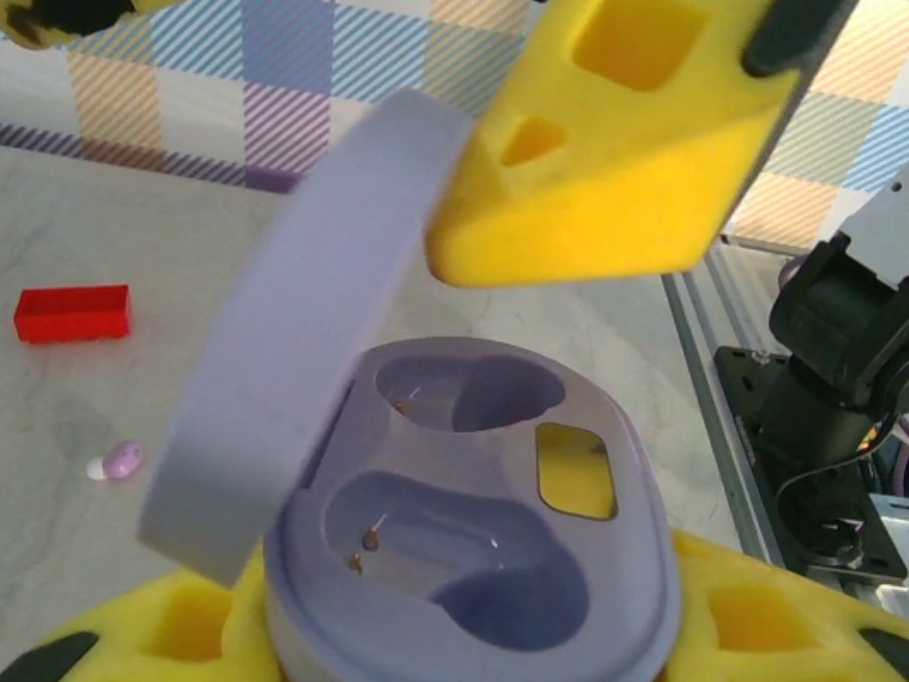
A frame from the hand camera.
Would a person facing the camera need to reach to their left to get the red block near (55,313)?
No
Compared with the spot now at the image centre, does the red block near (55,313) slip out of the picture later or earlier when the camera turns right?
Earlier
